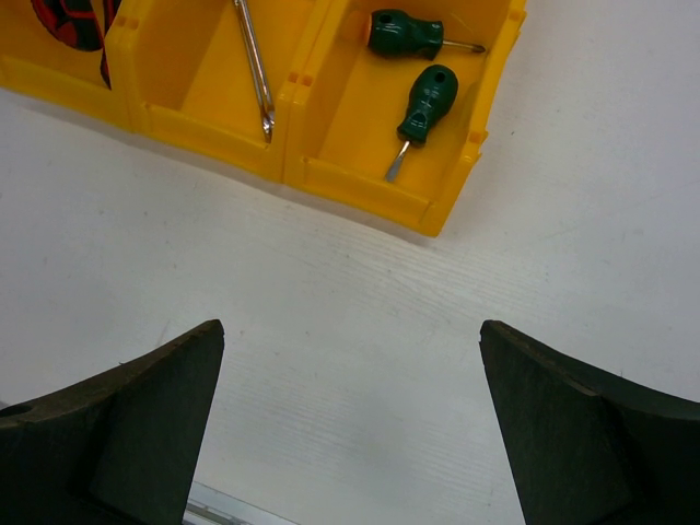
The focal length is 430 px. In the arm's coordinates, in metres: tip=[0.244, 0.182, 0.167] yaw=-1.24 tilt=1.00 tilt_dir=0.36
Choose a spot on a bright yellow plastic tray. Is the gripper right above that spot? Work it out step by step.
Bright yellow plastic tray: at (181, 92)
Going straight down, the gripper lands at: (360, 333)
Offset right in the image ≈ -0.139 m
Offset up in the image ≈ 0.188 m
Image right, in the arm's axes = (cos(yaw), sin(yaw)) = (cos(-1.24), sin(-1.24)) = (0.325, -0.946)
Image up, in the arm's axes = (-sin(yaw), cos(yaw)) = (0.946, 0.325)
Move = offset right · image right + offset up · image up = -0.139 · (0.325, -0.946) + 0.188 · (0.946, 0.325) = (0.133, 0.193) m
Goal = tip + move = (0.244, 0.182) + (0.133, 0.193) = (0.377, 0.375) m
Distance to move = √(0.133² + 0.193²) = 0.234 m
Lined up (within 0.02 m)? 0.234 ≥ 0.02, so no
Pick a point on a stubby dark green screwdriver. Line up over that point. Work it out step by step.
Stubby dark green screwdriver: at (397, 35)
Going straight down, the gripper lands at: (360, 333)
Offset right in the image ≈ 0.031 m
Offset up in the image ≈ 0.222 m
Image right, in the arm's axes = (cos(yaw), sin(yaw)) = (cos(-1.24), sin(-1.24)) = (0.325, -0.946)
Image up, in the arm's axes = (-sin(yaw), cos(yaw)) = (0.946, 0.325)
Move = offset right · image right + offset up · image up = 0.031 · (0.325, -0.946) + 0.222 · (0.946, 0.325) = (0.220, 0.043) m
Goal = tip + move = (0.244, 0.182) + (0.220, 0.043) = (0.464, 0.225) m
Distance to move = √(0.220² + 0.043²) = 0.224 m
Already lined up (within 0.02 m)? 0.224 ≥ 0.02, so no
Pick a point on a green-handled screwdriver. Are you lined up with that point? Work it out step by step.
Green-handled screwdriver: at (433, 92)
Going straight down, the gripper lands at: (360, 333)
Offset right in the image ≈ 0.057 m
Offset up in the image ≈ 0.176 m
Image right, in the arm's axes = (cos(yaw), sin(yaw)) = (cos(-1.24), sin(-1.24)) = (0.325, -0.946)
Image up, in the arm's axes = (-sin(yaw), cos(yaw)) = (0.946, 0.325)
Move = offset right · image right + offset up · image up = 0.057 · (0.325, -0.946) + 0.176 · (0.946, 0.325) = (0.185, 0.003) m
Goal = tip + move = (0.244, 0.182) + (0.185, 0.003) = (0.429, 0.185) m
Distance to move = √(0.185² + 0.003²) = 0.185 m
Lined up (within 0.02 m)? 0.185 ≥ 0.02, so no
